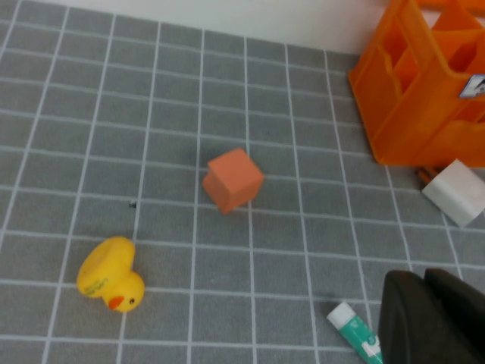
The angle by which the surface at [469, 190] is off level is 7°.
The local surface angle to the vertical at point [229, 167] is 89°.
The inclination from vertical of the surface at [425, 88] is 5°.
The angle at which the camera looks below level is 54°.
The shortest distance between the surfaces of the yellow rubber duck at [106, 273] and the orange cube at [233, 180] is 8.8 cm.
